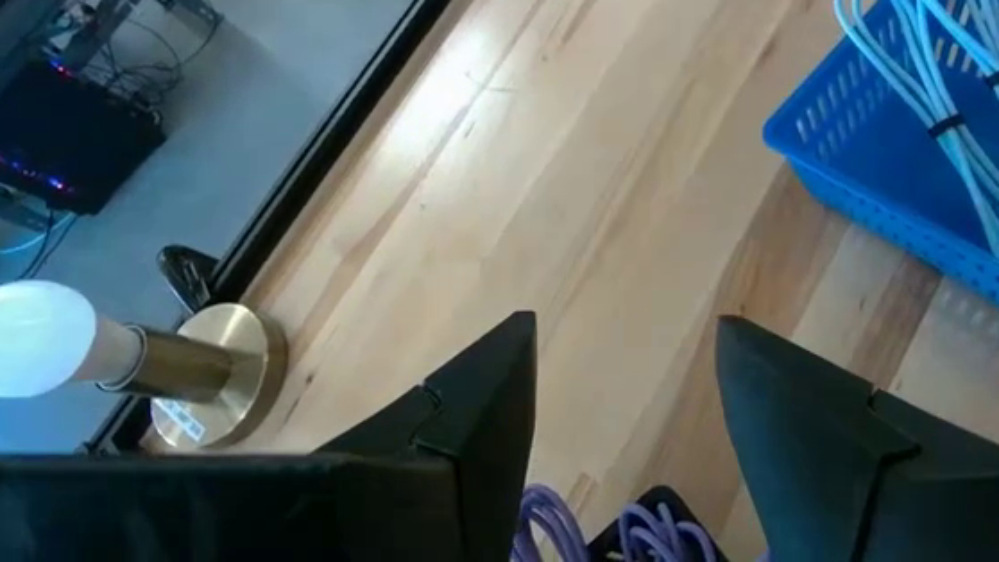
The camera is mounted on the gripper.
Prompt: Along the gripper's pointing direction, how far is the fingertip plane from the blue basket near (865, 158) in centimetres? No need to be exact. Write numbers in words.
Response: nineteen centimetres

Prompt: Would lining up on the blue basket mean heading right? Reply YES or NO.
Response: YES

